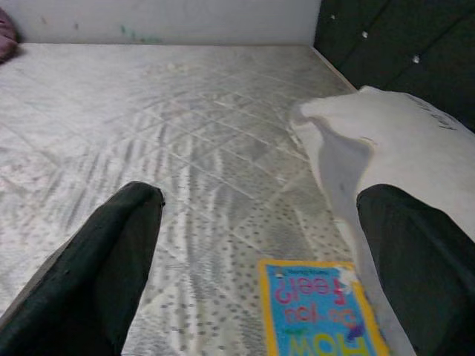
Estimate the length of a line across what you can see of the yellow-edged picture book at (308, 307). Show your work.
True size ≈ 16.2 cm
Opposite edges: (263, 307), (370, 307)
Apparent size = 370 - 263 = 107 px
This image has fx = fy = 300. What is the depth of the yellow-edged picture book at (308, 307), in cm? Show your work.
Depth = focal length * true size / apparent size = 300 * 16.2 / 107 = 45.4 cm
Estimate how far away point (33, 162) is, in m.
0.671
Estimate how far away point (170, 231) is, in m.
0.539
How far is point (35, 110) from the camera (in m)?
0.849
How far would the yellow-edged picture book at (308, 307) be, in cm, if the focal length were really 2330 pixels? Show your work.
Depth = focal length * true size / apparent size = 2330 * 16.2 / 107 = 352.8 cm
